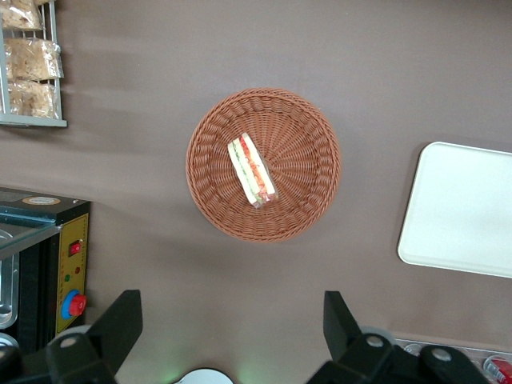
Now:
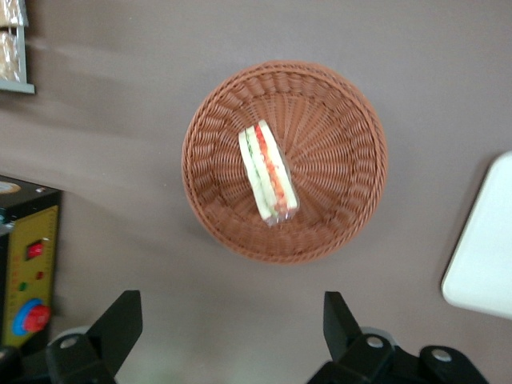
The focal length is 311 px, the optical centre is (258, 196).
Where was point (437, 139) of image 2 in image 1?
[378, 136]
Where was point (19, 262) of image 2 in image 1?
[65, 258]
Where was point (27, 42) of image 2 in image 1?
[61, 89]
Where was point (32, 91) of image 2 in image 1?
[65, 125]
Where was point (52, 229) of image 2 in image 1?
[85, 232]
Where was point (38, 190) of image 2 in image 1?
[74, 202]
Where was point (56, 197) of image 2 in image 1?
[87, 206]
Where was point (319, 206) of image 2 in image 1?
[294, 195]
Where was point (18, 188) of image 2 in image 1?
[58, 201]
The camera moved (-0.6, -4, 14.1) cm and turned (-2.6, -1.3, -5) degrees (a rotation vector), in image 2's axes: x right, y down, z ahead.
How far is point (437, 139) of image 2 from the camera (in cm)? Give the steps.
In image 1: (378, 136)
Lens distortion: small
With the camera's turn undone = (378, 136) rotated by (2.6, 1.3, 5) degrees = (393, 132)
Shift in x = 393 − 437 = -44 px
Pixels from centre = 393 − 258 = 135 px
Depth = (focal length × move right − pixels from centre × move ahead) ÷ shift = (311 × (-0.6) − 135 × 14.1) ÷ (-44) = (-186.6 − 1903.5) ÷ (-44) = -2090.1 ÷ (-44) = 47.5 cm
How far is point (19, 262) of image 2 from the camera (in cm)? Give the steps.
In image 1: (65, 258)
Lens distortion: small
With the camera's turn undone = (65, 258) rotated by (2.6, 1.3, 5) degrees = (72, 226)
Shift in x = 72 − 19 = 53 px
Pixels from centre = 72 − 258 = -186 px
Depth = (focal length × move right − pixels from centre × move ahead) ÷ shift = (311 × (-0.6) − (-186) × 14.1) ÷ 53 = (-186.6 − (-2622.6)) ÷ 53 = 2436 ÷ 53 = 46.0 cm
